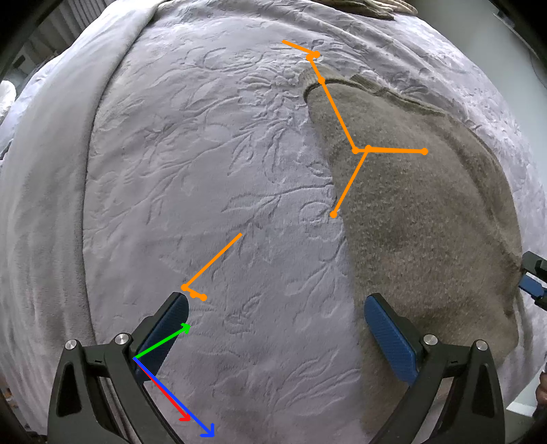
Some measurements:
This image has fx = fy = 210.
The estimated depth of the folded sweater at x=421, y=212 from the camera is 4.3 inches.
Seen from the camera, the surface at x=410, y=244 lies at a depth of 4.3 inches.
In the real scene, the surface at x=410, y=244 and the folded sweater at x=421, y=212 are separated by 0.9 inches, point to point.
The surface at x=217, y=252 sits 5.3 inches from the camera.
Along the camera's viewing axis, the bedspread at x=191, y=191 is 5.6 inches out.
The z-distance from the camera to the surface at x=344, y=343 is 4.8 inches.
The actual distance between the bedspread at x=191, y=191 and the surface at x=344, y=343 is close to 5.9 inches.
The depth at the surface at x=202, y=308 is 4.9 inches.
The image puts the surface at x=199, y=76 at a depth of 6.6 inches.
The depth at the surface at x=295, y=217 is 5.5 inches.
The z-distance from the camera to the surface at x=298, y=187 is 5.7 inches.
